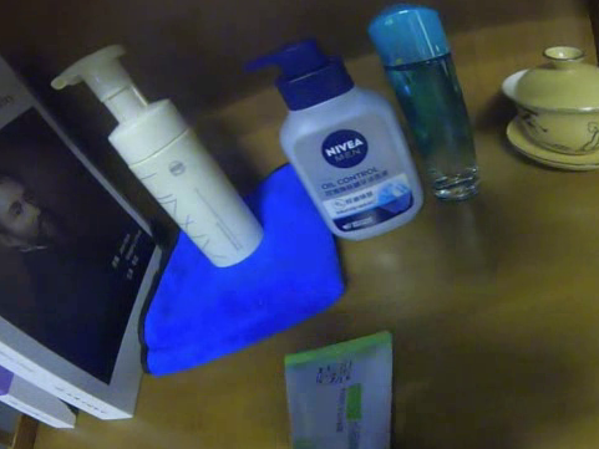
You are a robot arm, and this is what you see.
1. Now find how far the spot at 490,239 is from the spot at 203,76.
1: 238 mm
2: 167 mm
1
2. depth from camera for the spot at 315,85
1: 410 mm
2: 188 mm
2
3. Answer this for the image: the spot at 331,103 closer to the camera than the spot at 463,159?
1: No
2: Yes
2
4. Which sits in front relative to the camera, the spot at 203,76 or the spot at 490,239?
1: the spot at 203,76
2: the spot at 490,239
2
5. How far from the camera would you say the spot at 450,219 is?
1: 123 mm
2: 235 mm
2
